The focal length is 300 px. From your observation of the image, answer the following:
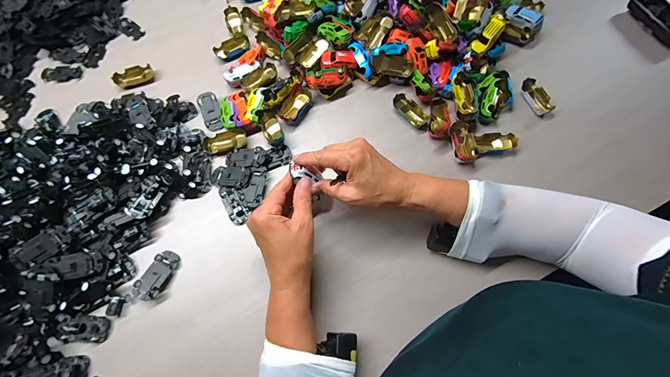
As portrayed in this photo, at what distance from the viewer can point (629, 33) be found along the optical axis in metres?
0.517

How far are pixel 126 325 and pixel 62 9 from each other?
557 mm

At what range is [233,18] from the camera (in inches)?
22.03

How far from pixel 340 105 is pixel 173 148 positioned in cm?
27.1

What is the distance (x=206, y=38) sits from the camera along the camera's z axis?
55.6 centimetres

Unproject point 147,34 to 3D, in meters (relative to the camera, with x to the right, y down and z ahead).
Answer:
(-0.350, -0.288, 0.559)

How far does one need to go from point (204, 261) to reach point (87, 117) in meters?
0.302

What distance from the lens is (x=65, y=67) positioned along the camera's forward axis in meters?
0.522

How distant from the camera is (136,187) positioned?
1.330 feet

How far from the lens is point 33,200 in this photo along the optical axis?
1.233ft

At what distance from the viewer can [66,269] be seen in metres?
0.371

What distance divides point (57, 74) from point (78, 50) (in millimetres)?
56

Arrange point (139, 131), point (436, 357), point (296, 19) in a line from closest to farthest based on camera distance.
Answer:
point (436, 357), point (139, 131), point (296, 19)

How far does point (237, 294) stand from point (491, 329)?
0.971ft

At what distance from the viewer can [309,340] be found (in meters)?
0.319

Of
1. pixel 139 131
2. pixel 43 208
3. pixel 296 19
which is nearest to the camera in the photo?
pixel 43 208

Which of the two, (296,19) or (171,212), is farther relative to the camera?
(296,19)

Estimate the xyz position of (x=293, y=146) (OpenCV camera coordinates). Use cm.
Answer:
(-6.5, -6.6, 46.8)

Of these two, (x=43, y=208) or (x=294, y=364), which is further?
(x=43, y=208)

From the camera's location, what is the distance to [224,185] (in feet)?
1.432

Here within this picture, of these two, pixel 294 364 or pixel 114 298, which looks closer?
pixel 294 364

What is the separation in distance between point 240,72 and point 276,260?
33.1cm

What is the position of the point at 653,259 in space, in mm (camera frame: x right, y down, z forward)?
(269, 60, 252)
